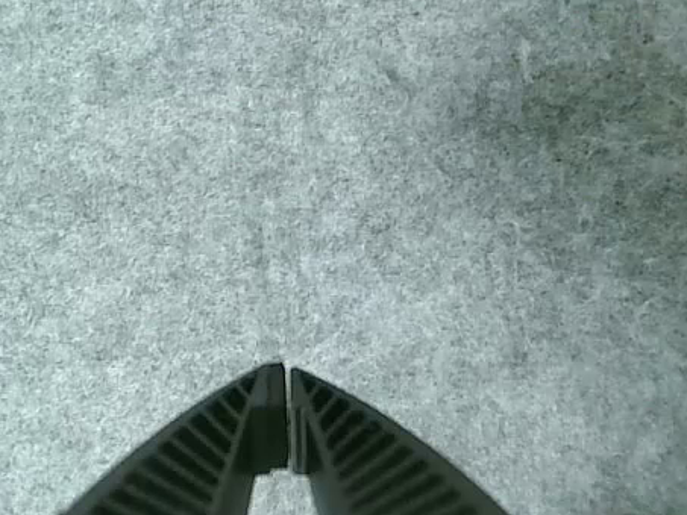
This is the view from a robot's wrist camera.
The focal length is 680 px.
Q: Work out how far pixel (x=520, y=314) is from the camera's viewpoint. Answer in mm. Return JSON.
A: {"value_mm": 237}
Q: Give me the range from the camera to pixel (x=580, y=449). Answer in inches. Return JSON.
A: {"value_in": 9.3}
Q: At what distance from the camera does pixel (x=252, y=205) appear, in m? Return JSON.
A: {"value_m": 0.246}
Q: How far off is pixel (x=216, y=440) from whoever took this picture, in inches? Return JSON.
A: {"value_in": 4.4}
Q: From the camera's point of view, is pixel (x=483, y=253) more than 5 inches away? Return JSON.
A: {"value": true}
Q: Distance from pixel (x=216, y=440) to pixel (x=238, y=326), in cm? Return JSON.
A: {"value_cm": 13.9}
